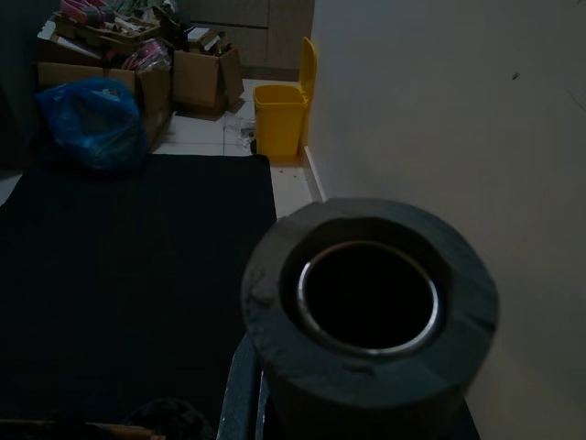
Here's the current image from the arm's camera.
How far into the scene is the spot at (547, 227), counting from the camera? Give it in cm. 40.6
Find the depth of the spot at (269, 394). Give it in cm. 8.0
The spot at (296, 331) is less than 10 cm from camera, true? yes
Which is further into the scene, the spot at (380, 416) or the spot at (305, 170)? spot at (305, 170)
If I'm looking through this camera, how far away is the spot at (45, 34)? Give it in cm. 133.4
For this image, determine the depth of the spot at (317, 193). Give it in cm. 134.8
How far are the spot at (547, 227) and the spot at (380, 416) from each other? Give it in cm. 42.5
